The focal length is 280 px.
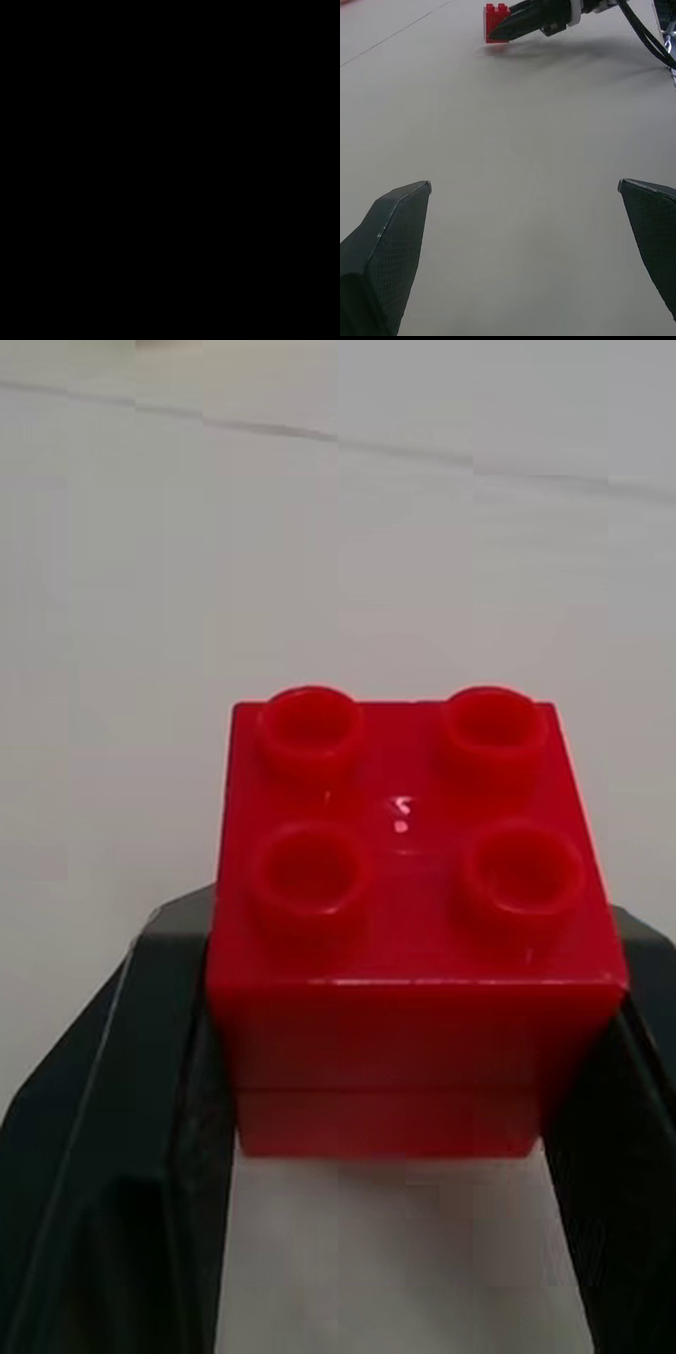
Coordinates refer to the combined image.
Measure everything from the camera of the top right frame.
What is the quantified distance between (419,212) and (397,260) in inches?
0.87

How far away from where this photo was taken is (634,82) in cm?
29.5

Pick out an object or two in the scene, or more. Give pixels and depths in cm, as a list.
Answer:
- red cube (497,15): 31.6 cm

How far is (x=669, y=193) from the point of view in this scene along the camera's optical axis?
8.0 cm

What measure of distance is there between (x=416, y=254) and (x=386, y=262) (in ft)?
0.063

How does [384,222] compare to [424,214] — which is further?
[424,214]

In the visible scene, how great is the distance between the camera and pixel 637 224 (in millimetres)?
92

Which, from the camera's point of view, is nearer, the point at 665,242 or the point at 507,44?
the point at 665,242

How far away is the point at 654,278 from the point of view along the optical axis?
3.18 inches

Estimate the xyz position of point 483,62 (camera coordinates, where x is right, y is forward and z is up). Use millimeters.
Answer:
(-29, 326, 125)

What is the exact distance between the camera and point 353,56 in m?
0.356

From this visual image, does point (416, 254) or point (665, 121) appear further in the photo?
point (665, 121)

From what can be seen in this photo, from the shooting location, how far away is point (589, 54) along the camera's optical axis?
338 mm

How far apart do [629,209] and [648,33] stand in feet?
0.972

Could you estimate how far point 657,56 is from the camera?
318mm

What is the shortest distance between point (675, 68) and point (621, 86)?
0.254ft

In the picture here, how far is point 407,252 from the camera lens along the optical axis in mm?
74

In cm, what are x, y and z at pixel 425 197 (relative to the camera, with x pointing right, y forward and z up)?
(-2.9, 9.4, -1.0)
